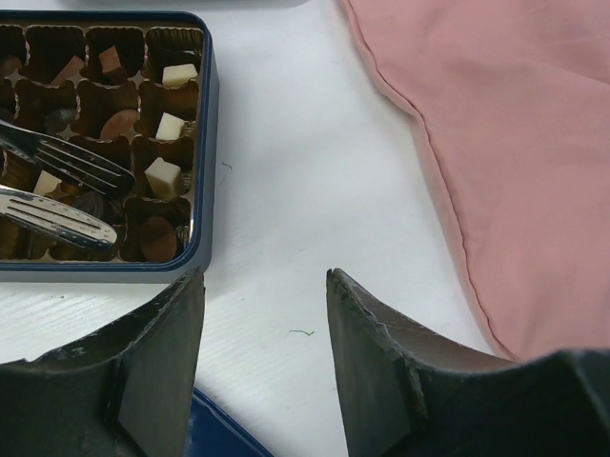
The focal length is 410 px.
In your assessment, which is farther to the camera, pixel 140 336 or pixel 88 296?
pixel 88 296

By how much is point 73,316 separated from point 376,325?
255 mm

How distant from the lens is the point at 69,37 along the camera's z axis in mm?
285

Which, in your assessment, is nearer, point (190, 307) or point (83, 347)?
point (83, 347)

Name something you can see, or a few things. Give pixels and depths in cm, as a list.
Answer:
- box (205, 143): 25.9 cm
- tabletop (295, 190): 31.4 cm
- pink cloth (553, 143): 31.2 cm

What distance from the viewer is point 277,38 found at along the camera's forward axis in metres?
0.352

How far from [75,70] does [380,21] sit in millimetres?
239

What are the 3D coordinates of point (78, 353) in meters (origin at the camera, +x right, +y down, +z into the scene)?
(-0.040, 0.022, 0.069)

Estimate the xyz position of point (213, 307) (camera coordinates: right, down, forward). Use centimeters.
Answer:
(-6.5, 5.5, 28.4)

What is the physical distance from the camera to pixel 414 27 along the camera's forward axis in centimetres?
33.1

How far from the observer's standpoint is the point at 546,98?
313 mm

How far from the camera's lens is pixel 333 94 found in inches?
13.41

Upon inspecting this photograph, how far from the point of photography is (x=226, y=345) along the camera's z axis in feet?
0.912

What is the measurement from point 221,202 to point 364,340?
0.233 meters

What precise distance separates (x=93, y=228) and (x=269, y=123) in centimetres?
17.1

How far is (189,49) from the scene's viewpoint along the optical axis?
302 millimetres

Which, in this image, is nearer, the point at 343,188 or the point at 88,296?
the point at 88,296

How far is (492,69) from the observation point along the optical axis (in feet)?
1.067
